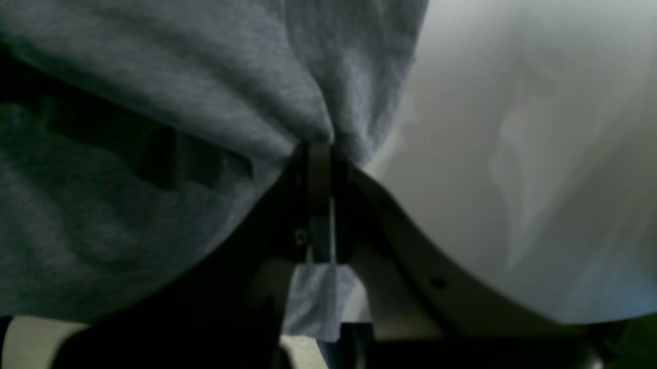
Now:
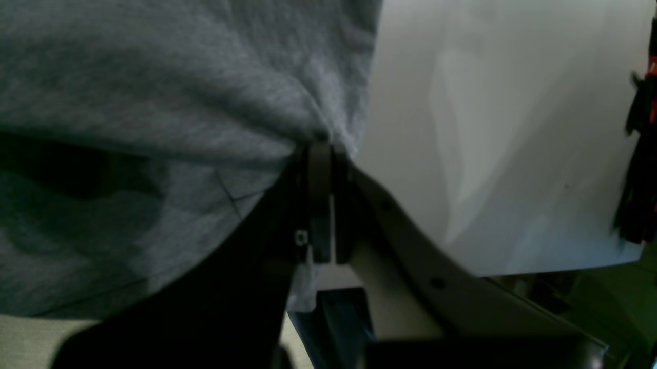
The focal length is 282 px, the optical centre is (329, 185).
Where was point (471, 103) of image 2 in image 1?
[511, 147]
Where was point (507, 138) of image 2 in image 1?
[550, 182]
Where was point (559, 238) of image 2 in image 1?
[611, 289]
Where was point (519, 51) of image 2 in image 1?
[562, 97]
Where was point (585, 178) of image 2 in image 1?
[640, 226]
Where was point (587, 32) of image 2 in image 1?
[637, 77]
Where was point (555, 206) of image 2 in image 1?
[606, 254]
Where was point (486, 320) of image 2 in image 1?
on the gripper
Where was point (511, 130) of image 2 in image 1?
[554, 175]
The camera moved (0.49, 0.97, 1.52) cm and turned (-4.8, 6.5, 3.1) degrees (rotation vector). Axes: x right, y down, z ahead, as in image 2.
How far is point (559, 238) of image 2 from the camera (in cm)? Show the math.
Match in image 1: (611, 289)
Lens distortion: small
Corrected for the turn = (611, 289) rotated by (4.8, -6.5, -3.1) degrees = (552, 242)
Shift in x = 552 - 559 = -7 px, too small to triangulate
Estimated depth ≈ 39.3 cm
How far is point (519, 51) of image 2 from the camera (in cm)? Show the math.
Match in image 1: (562, 97)
Lens distortion: small
Corrected for the turn = (562, 97) rotated by (4.8, -6.5, -3.1) degrees = (513, 68)
Shift in y = 68 - 51 = 17 px
Pixels from centre = 68 - 185 = -117 px
Depth = (focal length * move down - pixels from centre * move ahead) / shift = (282 * 0.97 - (-117) * 1.52) / 17 = (273.54 - (-177.84)) / 17 = 451.38 / 17 = 26.6 cm
